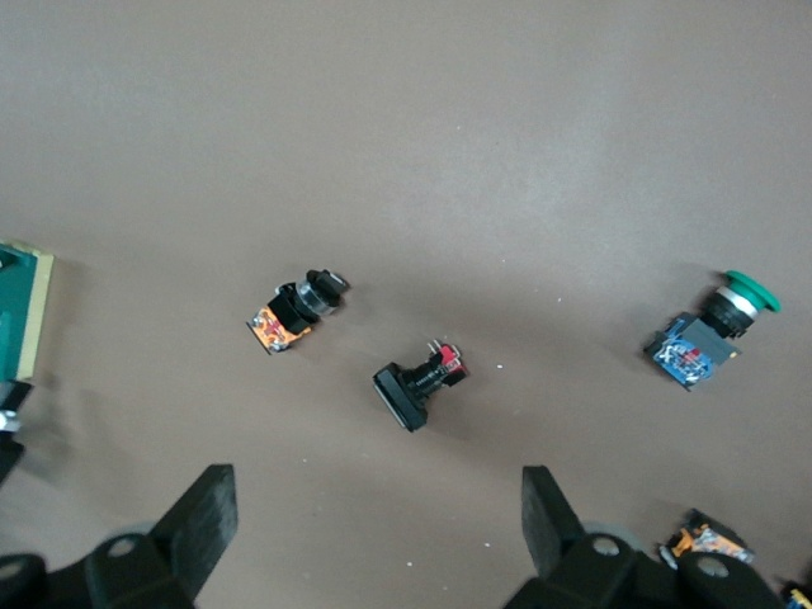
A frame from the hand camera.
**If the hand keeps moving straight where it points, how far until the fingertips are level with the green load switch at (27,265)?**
about 271 mm

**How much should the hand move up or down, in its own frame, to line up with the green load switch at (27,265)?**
65 mm up

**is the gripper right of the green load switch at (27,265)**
yes

